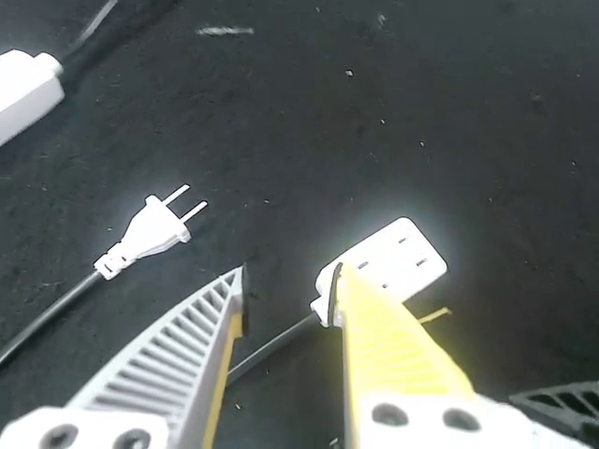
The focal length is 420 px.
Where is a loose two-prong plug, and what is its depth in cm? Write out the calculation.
Position in the image: (151, 229)
Opposite edges: (131, 220), (167, 249)
Apparent size = √((167 - 131)² + (249 - 220)²) = 46 px
True size ≈ 2.1 cm
Depth = focal length · true size / apparent size = 420 · 2.1 / 46 = 19.2 cm
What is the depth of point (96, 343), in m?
0.172
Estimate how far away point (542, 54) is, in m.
0.285
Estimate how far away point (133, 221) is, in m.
0.189
